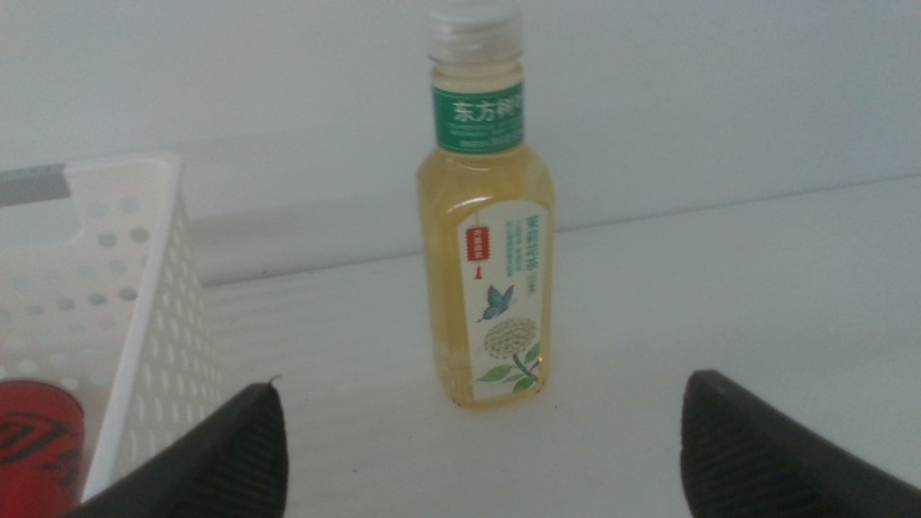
Q: For the fingers to point straight at the red can, how much horizontal and vertical travel is needed (m)?
A: 0.203 to the left / 0.113 down
Q: hand lined up w/ the tea bottle to within 0.036 meters? (yes/no)
A: yes
Q: What's the depth of the tea bottle in this frame (m)? Number only.
A: 0.287
Q: remaining TCP advance to the red can (m)? Number only.
A: 0.157
